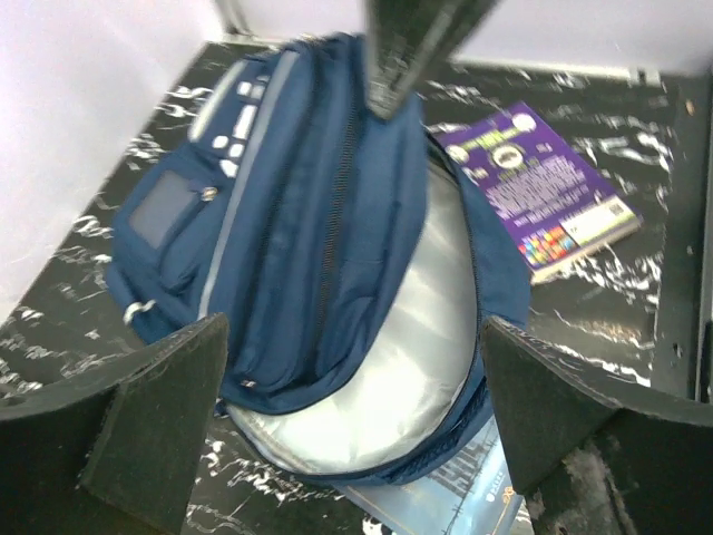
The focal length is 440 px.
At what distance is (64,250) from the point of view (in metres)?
0.572

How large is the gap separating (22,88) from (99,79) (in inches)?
4.03

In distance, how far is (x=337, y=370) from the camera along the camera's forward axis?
1.066ft

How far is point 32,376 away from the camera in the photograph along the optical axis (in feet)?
1.616

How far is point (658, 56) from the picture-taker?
56.3cm

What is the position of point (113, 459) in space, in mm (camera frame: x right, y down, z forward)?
(-46, 35, 81)

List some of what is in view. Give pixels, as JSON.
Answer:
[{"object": "student bag", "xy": [334, 224]}]

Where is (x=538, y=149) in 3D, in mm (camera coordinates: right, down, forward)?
(204, -137, 487)

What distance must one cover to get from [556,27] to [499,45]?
7.3cm

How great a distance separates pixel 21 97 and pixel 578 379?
62.8 centimetres

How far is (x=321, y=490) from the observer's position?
38.7cm

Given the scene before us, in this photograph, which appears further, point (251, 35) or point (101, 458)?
point (251, 35)

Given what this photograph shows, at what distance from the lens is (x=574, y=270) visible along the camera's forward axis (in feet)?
1.437

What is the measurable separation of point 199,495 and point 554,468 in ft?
1.308

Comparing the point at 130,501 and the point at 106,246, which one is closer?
the point at 130,501

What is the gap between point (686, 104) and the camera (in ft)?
1.671

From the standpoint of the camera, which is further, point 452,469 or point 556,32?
point 556,32

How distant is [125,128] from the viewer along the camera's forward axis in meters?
0.630
